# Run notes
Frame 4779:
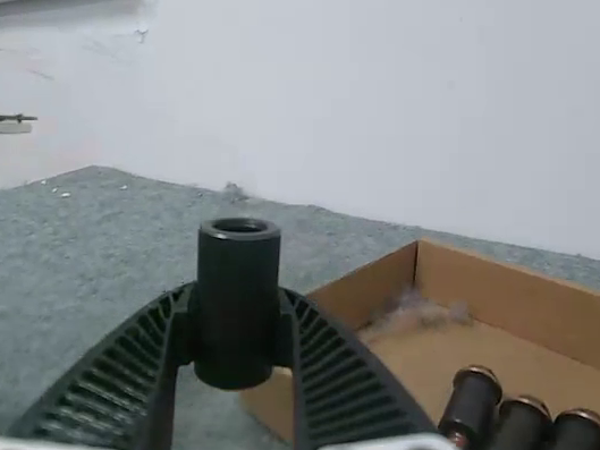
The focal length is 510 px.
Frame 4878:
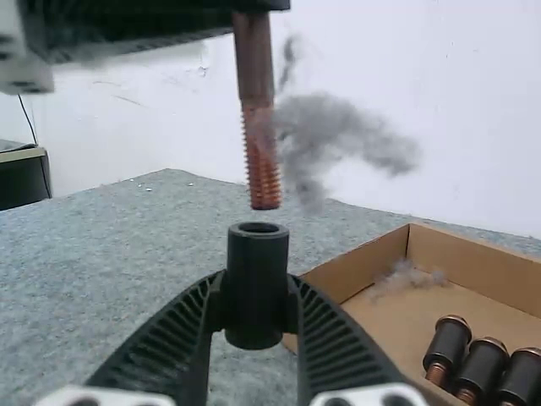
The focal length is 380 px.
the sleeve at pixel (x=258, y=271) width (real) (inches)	0.8
